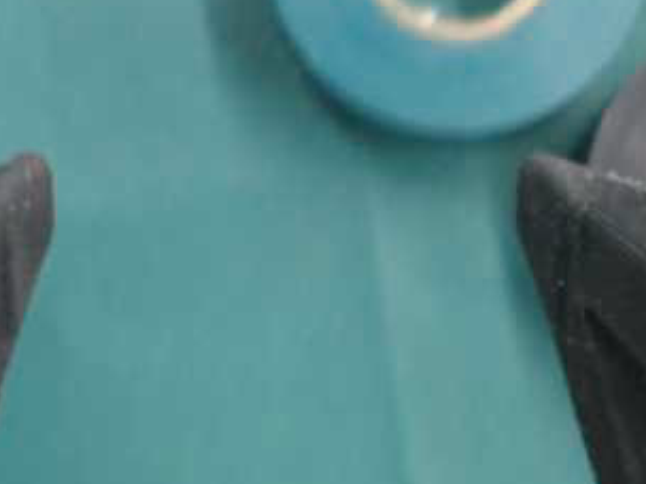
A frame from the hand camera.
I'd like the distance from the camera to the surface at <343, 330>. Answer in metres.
0.258 metres
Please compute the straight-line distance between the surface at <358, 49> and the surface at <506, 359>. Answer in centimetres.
6.4 centimetres
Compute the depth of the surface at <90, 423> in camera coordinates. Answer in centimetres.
25.2 centimetres
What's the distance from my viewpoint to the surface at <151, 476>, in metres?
0.252 metres
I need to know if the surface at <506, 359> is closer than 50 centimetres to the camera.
yes
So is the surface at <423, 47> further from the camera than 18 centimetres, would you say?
yes
